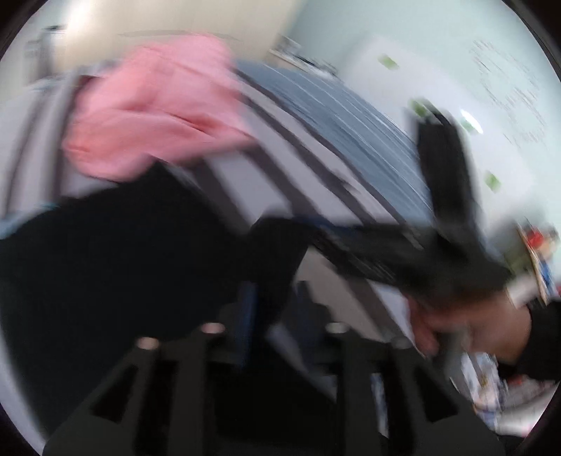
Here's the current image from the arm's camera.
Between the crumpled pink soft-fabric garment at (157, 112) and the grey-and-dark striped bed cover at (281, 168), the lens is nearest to the crumpled pink soft-fabric garment.
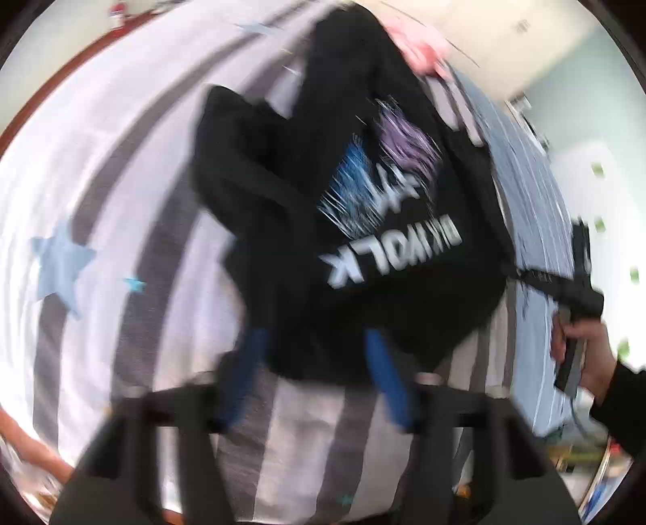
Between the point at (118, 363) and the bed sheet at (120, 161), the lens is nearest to the point at (118, 363).
